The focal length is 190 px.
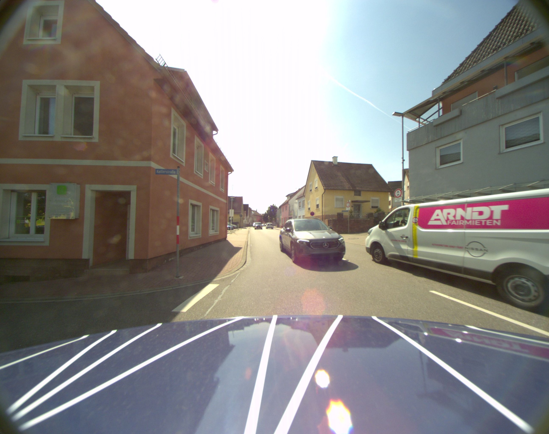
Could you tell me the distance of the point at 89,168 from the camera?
4914 millimetres

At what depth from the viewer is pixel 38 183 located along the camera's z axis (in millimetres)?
4893

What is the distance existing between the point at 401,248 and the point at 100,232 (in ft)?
29.5

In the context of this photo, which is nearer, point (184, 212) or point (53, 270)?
point (53, 270)

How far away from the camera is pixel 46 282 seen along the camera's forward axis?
488 cm

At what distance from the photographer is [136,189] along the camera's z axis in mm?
5089

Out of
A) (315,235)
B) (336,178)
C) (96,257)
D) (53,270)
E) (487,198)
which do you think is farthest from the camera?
(336,178)

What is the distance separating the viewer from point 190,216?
951cm

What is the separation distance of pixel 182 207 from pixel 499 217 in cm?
879

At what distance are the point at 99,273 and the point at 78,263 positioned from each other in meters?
0.67

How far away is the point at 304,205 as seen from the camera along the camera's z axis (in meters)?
33.3

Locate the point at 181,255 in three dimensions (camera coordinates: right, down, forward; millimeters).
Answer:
(-3803, 1468, 7812)

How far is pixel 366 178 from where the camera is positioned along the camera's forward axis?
86.1 feet

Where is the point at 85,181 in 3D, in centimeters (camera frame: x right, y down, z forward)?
(-481, -96, 489)

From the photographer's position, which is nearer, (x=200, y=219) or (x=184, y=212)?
(x=184, y=212)

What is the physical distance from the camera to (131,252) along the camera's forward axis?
494 cm

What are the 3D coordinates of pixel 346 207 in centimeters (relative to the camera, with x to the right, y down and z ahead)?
(863, -136, 2355)

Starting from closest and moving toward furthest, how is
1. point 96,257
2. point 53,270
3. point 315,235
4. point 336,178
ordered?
1. point 53,270
2. point 96,257
3. point 315,235
4. point 336,178

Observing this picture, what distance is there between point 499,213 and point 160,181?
8237 millimetres

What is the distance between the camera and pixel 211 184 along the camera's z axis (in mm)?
11286

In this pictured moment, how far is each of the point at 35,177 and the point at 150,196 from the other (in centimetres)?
255

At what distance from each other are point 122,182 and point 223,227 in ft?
31.0

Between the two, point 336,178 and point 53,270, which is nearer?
point 53,270
